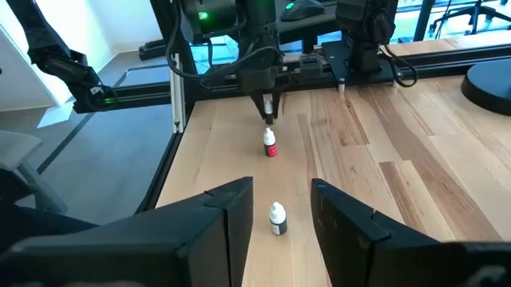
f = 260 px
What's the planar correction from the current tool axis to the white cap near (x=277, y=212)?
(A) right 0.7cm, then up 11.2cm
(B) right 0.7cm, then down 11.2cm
(B)
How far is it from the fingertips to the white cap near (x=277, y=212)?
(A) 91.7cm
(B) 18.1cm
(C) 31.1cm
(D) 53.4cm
(B)
